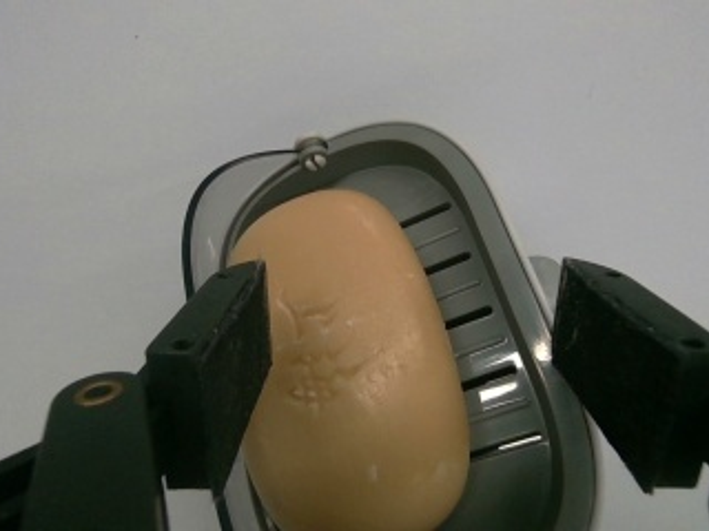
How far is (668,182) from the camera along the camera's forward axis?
192mm

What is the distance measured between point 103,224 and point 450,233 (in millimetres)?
137

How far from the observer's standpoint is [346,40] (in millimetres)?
228

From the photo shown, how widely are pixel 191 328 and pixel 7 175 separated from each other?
0.183 meters

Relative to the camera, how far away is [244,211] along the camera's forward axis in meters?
0.145

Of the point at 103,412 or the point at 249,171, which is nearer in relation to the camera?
the point at 103,412

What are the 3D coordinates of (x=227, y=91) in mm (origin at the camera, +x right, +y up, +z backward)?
(-57, 78, -217)

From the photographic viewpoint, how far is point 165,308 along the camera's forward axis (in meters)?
0.177

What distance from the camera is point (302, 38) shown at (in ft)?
0.752

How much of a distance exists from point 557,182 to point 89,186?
0.627 feet

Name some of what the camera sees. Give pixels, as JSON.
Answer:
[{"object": "tan oval soap bar", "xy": [353, 352]}]

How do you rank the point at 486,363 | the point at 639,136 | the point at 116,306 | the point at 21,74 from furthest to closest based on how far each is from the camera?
the point at 21,74, the point at 639,136, the point at 116,306, the point at 486,363

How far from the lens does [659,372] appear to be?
0.224 feet

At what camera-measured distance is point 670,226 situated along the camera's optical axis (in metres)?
0.184

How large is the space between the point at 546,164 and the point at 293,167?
11.0cm

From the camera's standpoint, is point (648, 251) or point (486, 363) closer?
point (486, 363)

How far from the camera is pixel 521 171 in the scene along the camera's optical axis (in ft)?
0.643

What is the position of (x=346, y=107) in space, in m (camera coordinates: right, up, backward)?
(-0.003, 0.070, -0.212)
